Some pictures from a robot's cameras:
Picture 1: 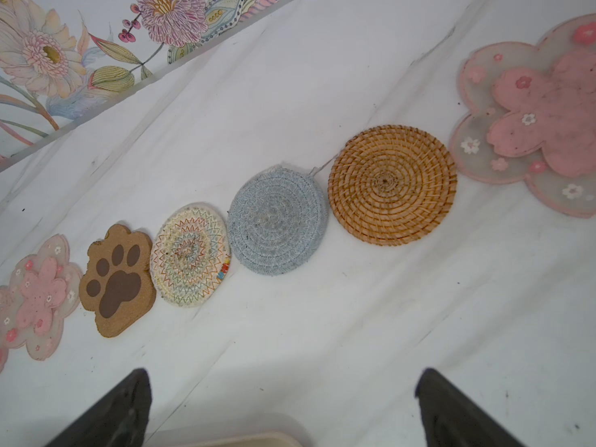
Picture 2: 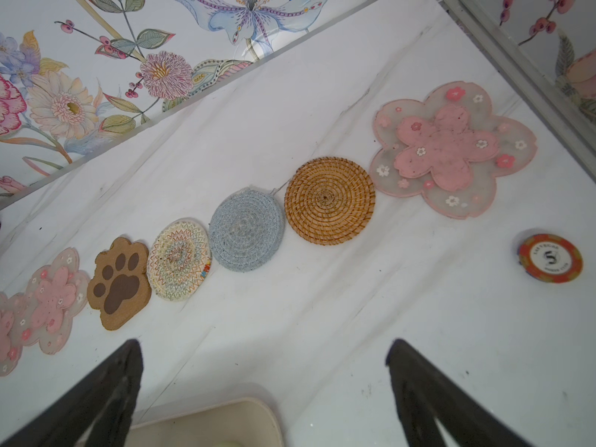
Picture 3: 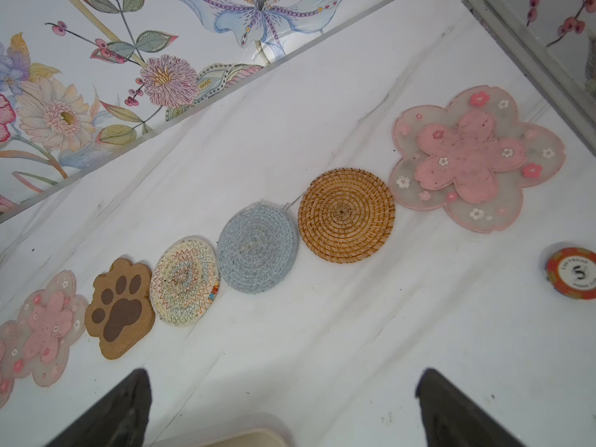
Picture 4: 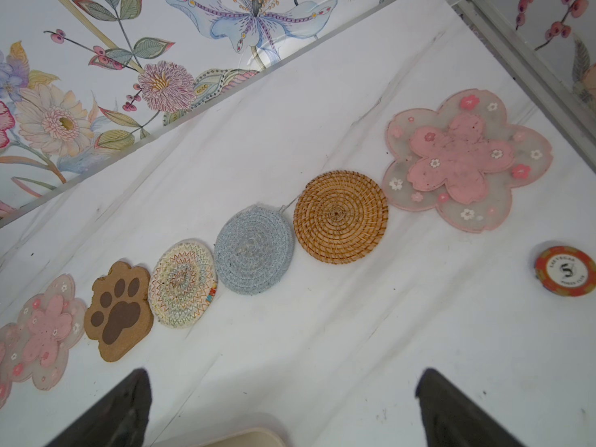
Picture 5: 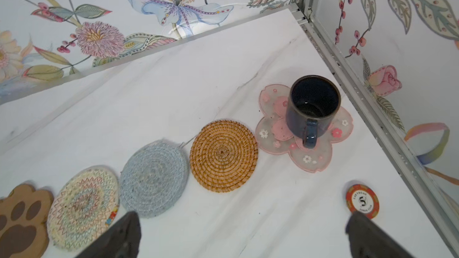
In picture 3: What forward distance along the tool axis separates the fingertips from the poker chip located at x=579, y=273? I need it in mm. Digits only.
119
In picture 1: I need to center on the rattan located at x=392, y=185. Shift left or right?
right
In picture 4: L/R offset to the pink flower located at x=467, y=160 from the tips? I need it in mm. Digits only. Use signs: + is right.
200
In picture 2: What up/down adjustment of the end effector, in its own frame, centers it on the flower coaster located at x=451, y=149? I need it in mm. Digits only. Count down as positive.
-20
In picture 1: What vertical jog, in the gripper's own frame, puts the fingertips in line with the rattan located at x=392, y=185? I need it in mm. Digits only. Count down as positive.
-11
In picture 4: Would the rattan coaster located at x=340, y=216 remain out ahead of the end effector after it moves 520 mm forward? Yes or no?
No.
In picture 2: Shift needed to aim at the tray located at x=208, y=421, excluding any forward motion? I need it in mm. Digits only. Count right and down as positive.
(-56, 229)
